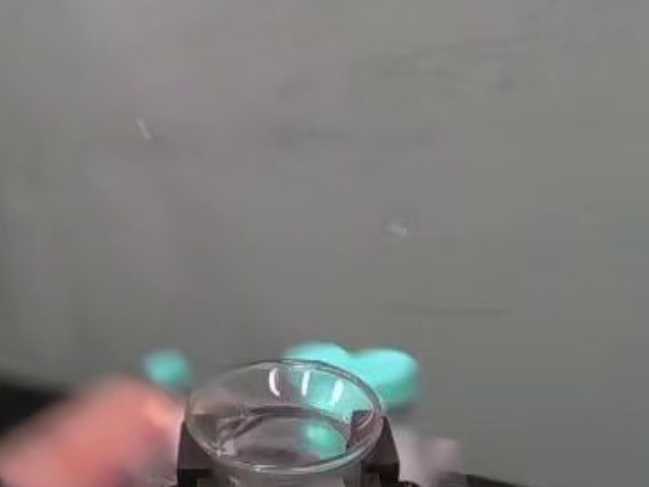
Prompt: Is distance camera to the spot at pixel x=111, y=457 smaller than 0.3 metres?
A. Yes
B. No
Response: B.

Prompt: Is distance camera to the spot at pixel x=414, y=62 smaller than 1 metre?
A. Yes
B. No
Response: A.

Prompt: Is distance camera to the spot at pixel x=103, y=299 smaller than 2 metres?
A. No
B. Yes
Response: B.

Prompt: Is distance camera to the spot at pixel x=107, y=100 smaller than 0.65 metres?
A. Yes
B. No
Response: B.

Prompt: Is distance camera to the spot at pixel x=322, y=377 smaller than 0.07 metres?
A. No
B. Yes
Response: A.

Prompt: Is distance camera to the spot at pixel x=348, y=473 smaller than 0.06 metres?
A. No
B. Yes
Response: A.

